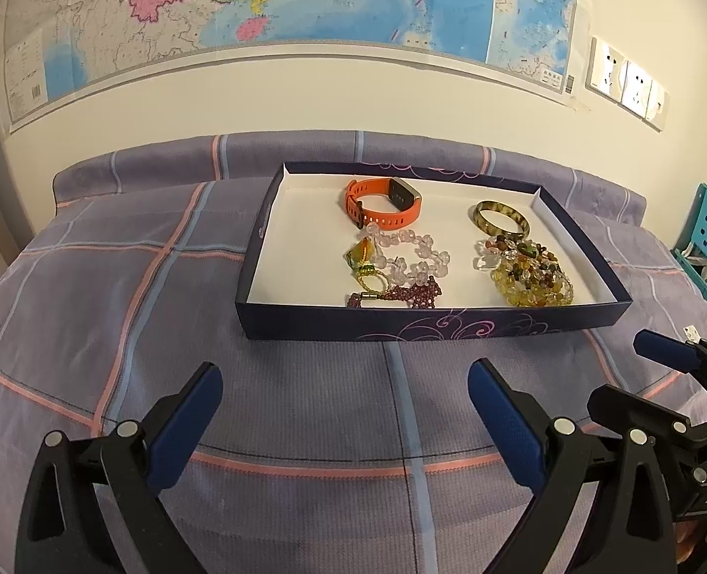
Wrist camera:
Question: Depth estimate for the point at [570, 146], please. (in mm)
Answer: ~344mm

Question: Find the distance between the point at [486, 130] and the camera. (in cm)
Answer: ~33.7cm

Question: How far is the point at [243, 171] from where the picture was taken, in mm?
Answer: ~331mm

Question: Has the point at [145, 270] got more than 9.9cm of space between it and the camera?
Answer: Yes

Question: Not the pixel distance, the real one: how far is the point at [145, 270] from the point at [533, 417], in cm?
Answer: ~25.0cm

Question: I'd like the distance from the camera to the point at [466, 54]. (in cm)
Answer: ~26.7cm

